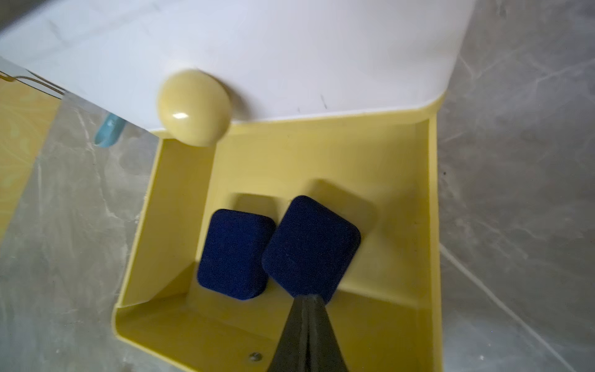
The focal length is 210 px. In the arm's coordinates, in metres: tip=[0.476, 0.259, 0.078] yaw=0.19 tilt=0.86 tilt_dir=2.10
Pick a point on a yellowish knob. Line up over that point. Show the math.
Yellowish knob: pixel (193, 101)
Spot straight below the gripper: (328, 295)
Error right in the picture ≈ -0.025 m
Error up in the picture ≈ 0.072 m
Picture right, in the arm's axes = (cos(yaw), sin(yaw)) = (cos(0.19), sin(0.19)) = (0.982, 0.189)
Picture up, in the arm's axes = (-sin(yaw), cos(yaw)) = (-0.189, 0.982)
Move = error right × picture right + error up × picture up = -0.025 × (0.982, 0.189) + 0.072 × (-0.189, 0.982) = (-0.038, 0.066) m
Goal = tip + move = (0.476, 0.259) + (-0.038, 0.066) = (0.438, 0.325) m
Length of the move = √((-0.038)² + 0.066²) = 0.076 m
Lined up already (within 0.02 m)? 0.076 ≥ 0.02, so no
